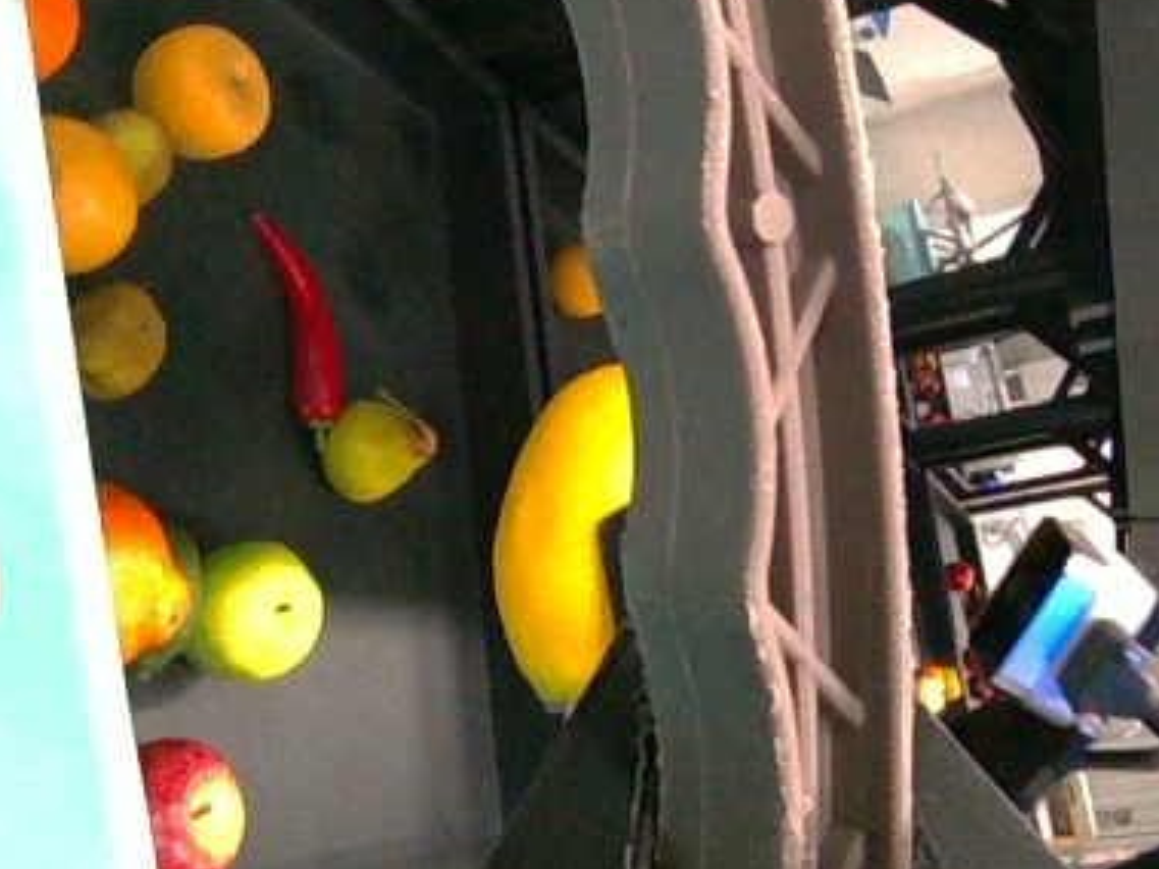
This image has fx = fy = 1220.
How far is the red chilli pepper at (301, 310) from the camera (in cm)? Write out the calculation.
Real size ≈ 13.5 cm
Opposite edges: (285, 237), (327, 425)
Apparent size = √((327 − 285)² + (425 − 237)²) = 193 px
Distance = focal length × real size ÷ apparent size = 1220 × 13.5 ÷ 193 = 85.3 cm
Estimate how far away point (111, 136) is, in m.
0.67
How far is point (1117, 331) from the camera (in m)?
0.83
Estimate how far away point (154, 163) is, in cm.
70.0
